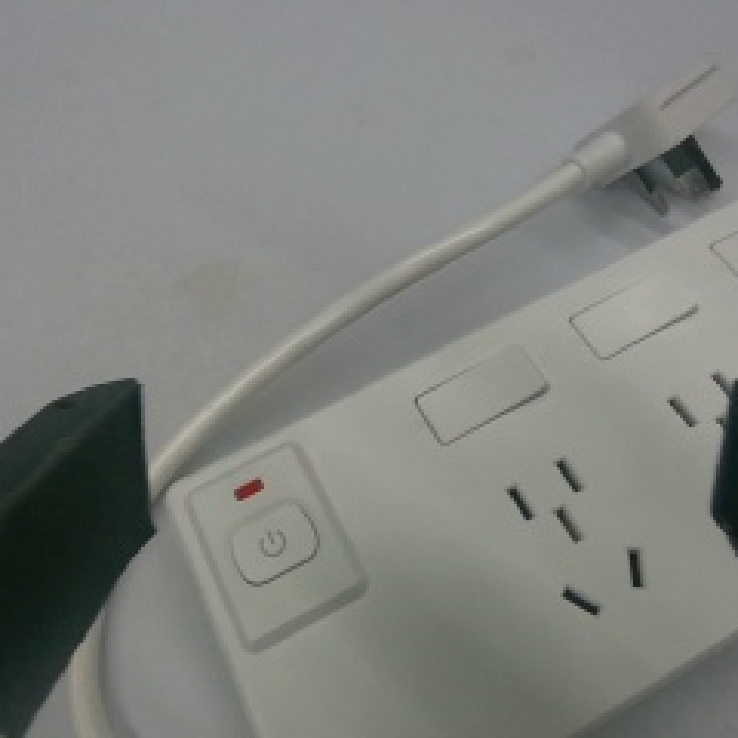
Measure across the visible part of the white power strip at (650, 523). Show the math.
Physical size ≈ 8.5 cm
Opposite edges: (539, 299), (712, 646)
Size in pixels = √((712 − 539)² + (646 − 299)²) = 388 px
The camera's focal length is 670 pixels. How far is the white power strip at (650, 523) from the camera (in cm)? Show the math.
Depth = focal length × physical size ÷ size in pixels = 670 × 8.5 ÷ 388 = 14.7 cm
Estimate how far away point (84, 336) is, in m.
0.205
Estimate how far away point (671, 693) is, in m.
0.150
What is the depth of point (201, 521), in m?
0.150
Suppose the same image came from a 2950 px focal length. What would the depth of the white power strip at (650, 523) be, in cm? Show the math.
Depth = focal length × physical size ÷ size in pixels = 2950 × 8.5 ÷ 388 = 64.6 cm
